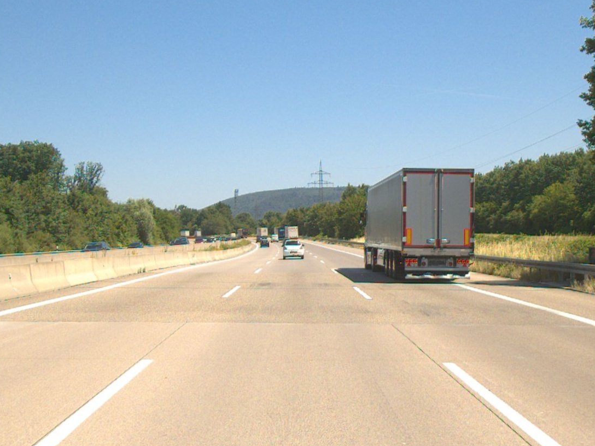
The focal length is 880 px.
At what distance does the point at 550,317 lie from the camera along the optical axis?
17.7 meters

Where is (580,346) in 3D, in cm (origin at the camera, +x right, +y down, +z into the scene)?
(411, 171, 1271)

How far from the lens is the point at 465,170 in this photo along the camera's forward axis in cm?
3052

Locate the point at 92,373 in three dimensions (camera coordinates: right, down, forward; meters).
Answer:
(-2.33, 1.63, 10.10)

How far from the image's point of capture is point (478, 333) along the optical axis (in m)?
14.6

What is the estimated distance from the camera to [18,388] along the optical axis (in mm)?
9032

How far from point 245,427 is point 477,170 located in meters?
24.5

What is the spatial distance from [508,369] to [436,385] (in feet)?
5.08

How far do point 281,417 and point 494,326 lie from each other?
885 cm

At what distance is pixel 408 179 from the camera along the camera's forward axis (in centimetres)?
3021

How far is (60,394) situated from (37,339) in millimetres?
5059

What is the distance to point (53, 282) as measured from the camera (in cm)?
2604

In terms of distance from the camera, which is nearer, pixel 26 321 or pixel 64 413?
pixel 64 413

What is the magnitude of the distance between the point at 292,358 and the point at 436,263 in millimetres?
19561

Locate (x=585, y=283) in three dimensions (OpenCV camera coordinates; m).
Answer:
(9.09, 1.81, 27.66)

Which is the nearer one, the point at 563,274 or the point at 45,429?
the point at 45,429

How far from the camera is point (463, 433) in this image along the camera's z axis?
708cm

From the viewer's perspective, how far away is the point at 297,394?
8.77 m

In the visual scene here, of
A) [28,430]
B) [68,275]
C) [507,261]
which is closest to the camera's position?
[28,430]

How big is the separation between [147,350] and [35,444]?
18.0 ft

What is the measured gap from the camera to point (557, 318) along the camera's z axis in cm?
1747

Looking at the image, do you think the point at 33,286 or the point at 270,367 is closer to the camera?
the point at 270,367

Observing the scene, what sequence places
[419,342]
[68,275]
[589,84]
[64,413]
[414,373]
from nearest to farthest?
[64,413] < [414,373] < [419,342] < [68,275] < [589,84]
